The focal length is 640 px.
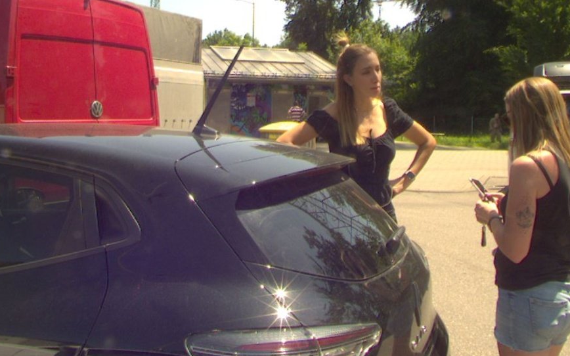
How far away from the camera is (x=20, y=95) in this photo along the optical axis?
4672 mm

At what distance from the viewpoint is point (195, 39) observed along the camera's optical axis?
9213 mm

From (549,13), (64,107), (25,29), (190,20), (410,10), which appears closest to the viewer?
(25,29)

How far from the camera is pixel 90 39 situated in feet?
17.3

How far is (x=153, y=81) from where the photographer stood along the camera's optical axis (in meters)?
6.01

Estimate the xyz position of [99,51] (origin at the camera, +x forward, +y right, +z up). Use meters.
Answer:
(5.37, -1.61, 1.04)

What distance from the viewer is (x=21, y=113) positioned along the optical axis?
4689 mm

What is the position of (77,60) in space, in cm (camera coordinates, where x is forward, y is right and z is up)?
(514, -173, 93)

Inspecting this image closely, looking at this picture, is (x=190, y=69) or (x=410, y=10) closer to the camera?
(x=190, y=69)

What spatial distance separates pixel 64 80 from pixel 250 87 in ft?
80.8

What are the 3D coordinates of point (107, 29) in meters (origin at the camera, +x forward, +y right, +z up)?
(5.44, -1.56, 1.24)

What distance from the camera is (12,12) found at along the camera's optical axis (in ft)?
15.2

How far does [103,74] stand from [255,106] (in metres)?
24.2

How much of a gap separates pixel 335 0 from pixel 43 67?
199 feet

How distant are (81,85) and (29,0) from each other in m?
0.79

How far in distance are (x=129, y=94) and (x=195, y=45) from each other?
3.72 m

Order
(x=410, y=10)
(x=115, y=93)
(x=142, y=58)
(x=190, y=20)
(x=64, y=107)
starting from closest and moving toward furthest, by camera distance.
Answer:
(x=64, y=107) < (x=115, y=93) < (x=142, y=58) < (x=190, y=20) < (x=410, y=10)

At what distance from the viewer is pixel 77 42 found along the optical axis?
5.15 m

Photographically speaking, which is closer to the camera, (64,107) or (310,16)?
(64,107)

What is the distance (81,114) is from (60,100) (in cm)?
24

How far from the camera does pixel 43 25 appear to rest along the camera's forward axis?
191 inches

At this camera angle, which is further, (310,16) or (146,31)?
(310,16)

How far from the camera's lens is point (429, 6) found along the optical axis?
52.2 metres
